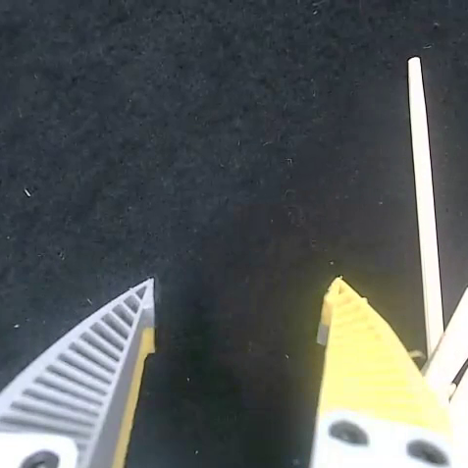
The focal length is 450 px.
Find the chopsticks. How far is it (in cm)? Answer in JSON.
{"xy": [425, 195], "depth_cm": 17.6}
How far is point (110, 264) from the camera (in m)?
0.149
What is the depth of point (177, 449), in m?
0.142
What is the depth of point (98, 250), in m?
0.149
